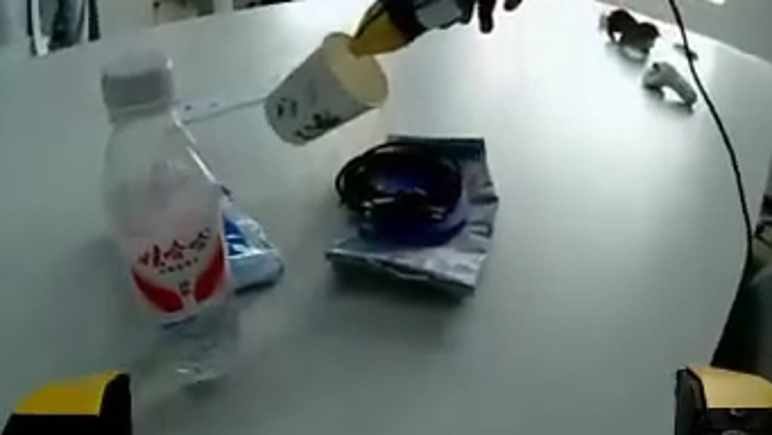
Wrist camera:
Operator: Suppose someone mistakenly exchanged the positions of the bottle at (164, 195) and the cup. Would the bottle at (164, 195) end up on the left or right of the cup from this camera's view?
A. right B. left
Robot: A
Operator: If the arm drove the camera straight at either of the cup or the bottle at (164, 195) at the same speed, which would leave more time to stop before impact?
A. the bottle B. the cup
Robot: B
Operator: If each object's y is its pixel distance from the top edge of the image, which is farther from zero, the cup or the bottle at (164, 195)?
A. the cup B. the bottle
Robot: B
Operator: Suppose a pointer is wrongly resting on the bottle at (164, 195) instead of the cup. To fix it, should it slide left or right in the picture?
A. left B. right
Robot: B
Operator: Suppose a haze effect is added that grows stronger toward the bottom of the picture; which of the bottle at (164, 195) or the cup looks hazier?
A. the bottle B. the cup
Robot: A
